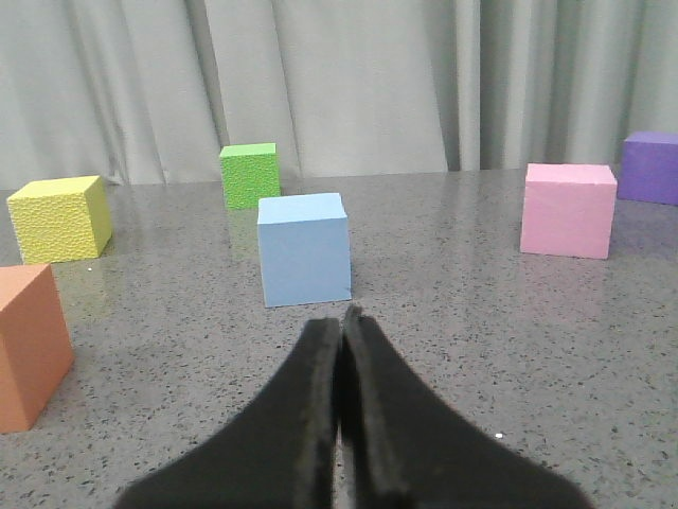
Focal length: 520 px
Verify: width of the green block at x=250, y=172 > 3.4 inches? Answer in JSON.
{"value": false}
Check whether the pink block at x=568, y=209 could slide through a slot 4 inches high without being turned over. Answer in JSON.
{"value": true}
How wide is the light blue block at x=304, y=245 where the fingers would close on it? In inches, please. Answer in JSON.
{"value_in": 2.3}
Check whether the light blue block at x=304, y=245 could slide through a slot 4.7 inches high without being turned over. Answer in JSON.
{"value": true}
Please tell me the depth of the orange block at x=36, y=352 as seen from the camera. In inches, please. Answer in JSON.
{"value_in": 10.2}
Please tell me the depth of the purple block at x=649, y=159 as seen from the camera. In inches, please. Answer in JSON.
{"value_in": 20.1}
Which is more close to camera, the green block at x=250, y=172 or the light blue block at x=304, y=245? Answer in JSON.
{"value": "light blue block"}
